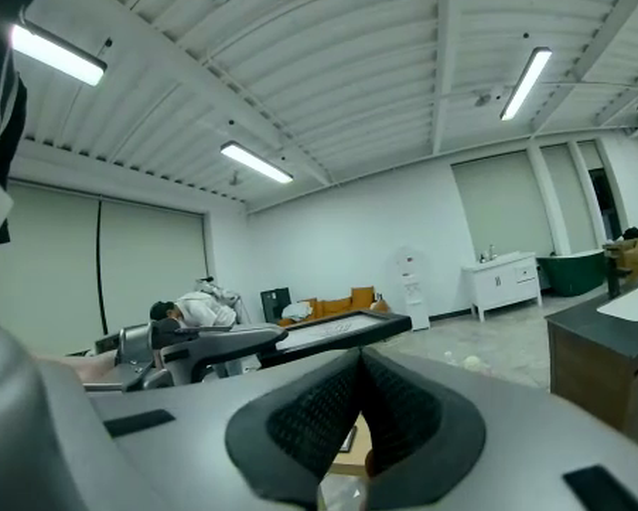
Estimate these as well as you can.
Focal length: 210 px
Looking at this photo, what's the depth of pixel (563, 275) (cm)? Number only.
175.1
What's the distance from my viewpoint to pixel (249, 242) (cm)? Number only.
442.5
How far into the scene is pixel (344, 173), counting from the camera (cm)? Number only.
357.2
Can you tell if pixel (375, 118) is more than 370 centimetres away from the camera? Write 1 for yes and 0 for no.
0
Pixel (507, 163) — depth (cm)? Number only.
258.5
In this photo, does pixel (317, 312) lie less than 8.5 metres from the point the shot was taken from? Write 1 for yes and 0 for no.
1
